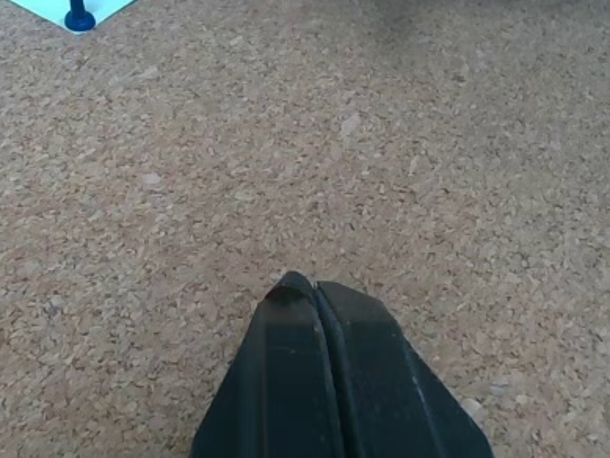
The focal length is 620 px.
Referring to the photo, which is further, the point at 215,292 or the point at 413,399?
the point at 215,292

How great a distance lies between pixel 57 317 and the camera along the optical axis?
10.0 centimetres

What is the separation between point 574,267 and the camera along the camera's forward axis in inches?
4.75

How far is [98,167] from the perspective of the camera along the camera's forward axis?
0.124 meters

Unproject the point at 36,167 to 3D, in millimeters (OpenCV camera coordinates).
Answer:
(-55, -13, 122)

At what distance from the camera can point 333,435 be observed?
0.212ft

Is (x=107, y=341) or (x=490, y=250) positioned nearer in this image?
(x=107, y=341)

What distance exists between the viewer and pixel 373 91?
15.1 centimetres

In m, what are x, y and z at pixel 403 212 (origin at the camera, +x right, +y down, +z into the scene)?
(0.020, -0.003, 0.125)

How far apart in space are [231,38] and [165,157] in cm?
4.7

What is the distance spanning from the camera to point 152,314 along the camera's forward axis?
0.103 meters

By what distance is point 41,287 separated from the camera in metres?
0.104

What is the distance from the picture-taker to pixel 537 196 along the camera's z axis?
132 mm

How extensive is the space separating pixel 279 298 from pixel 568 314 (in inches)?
2.17

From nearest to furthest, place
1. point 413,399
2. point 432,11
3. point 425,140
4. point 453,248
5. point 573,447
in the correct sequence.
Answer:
point 413,399, point 573,447, point 453,248, point 425,140, point 432,11

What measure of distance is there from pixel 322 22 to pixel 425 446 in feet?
0.430

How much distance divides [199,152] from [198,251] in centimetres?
2.7

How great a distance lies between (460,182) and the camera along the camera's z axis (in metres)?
0.132

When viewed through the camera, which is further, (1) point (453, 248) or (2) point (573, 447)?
(1) point (453, 248)

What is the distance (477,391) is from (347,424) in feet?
0.139

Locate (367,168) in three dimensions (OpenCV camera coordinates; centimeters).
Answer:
(1.3, -1.3, 13.2)

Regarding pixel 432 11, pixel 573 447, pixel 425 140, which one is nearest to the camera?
pixel 573 447
